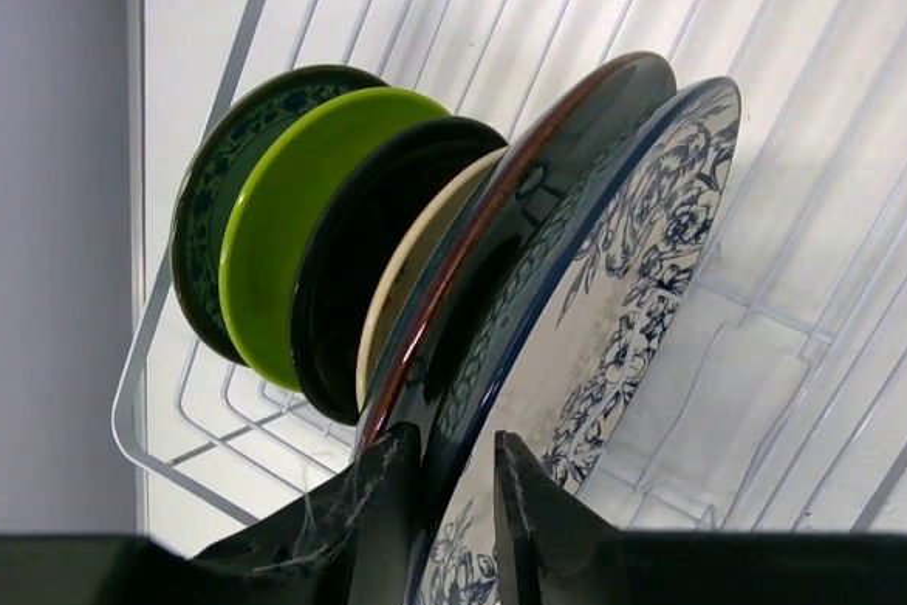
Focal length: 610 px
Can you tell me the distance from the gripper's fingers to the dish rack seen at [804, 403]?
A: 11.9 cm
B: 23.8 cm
B

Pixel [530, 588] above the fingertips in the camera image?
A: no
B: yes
A

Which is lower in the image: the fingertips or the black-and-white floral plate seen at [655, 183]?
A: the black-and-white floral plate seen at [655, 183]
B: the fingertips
B

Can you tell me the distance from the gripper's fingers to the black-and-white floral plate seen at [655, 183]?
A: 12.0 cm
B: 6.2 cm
A

